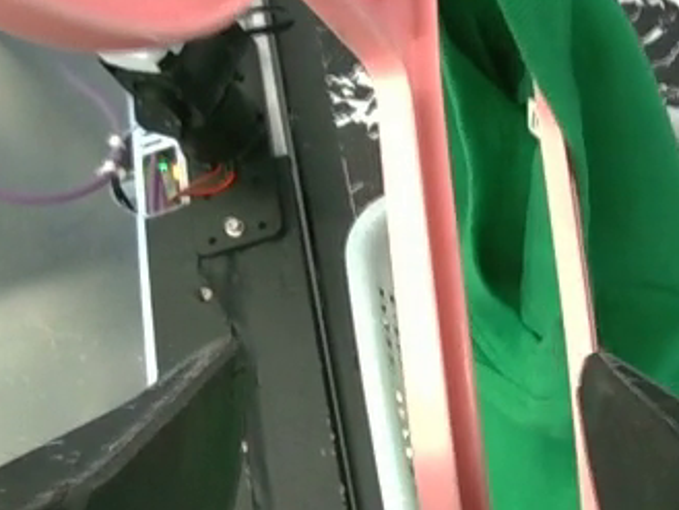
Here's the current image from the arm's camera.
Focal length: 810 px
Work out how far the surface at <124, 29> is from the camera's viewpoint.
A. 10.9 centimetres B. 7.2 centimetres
B. 7.2 centimetres
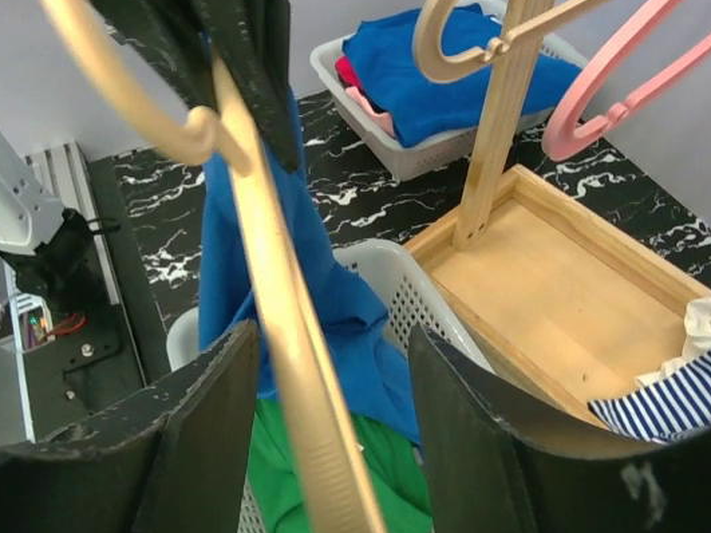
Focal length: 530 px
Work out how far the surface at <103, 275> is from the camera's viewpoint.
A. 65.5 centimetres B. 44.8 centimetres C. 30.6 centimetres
A. 65.5 centimetres
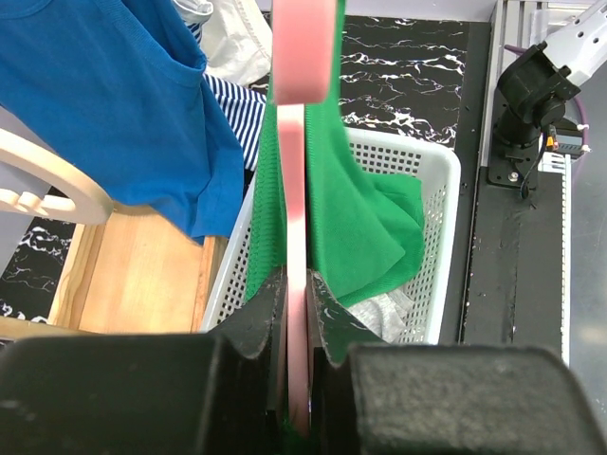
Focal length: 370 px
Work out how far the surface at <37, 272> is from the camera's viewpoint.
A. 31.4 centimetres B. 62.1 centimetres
B. 62.1 centimetres
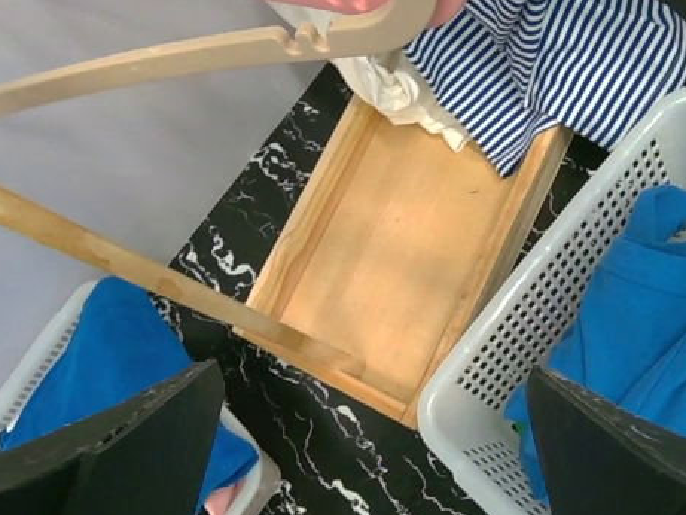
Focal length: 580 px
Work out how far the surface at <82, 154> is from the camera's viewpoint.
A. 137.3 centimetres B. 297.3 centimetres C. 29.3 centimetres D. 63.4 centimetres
D. 63.4 centimetres
